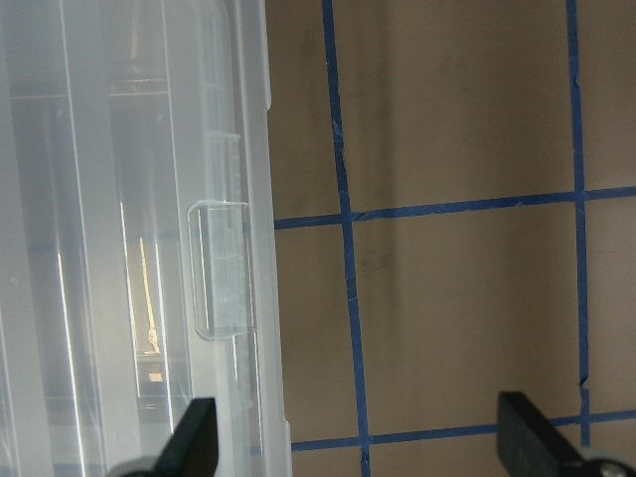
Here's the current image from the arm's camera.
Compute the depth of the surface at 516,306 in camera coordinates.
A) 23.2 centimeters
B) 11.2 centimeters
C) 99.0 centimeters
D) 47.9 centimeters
D)
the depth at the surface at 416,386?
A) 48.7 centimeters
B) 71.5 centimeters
A)
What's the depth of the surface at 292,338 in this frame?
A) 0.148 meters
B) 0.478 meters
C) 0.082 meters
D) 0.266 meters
B)
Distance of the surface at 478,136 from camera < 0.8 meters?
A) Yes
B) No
A)
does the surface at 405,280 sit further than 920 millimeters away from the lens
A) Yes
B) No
B)
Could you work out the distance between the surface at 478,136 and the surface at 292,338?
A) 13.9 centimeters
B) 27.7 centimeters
B)
